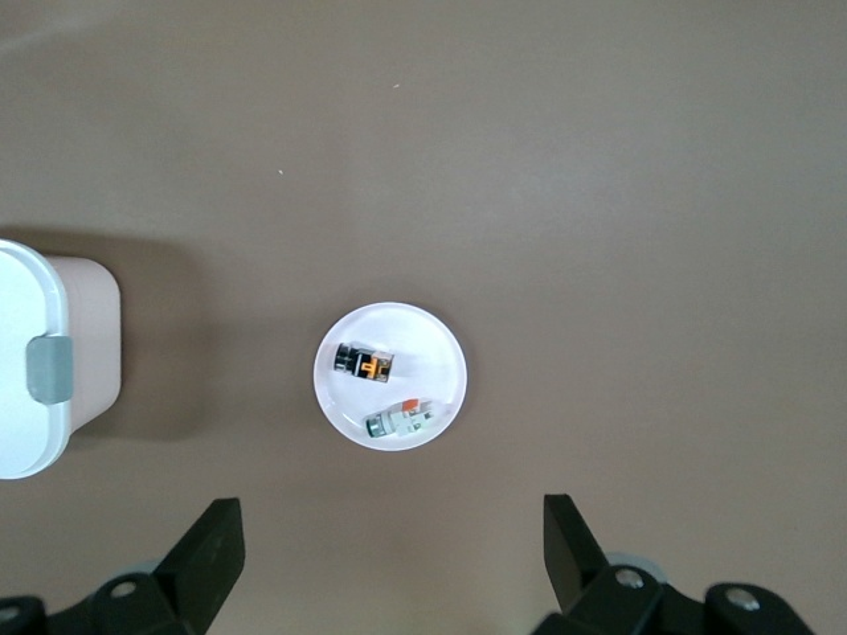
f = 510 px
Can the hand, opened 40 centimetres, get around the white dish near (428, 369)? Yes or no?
yes
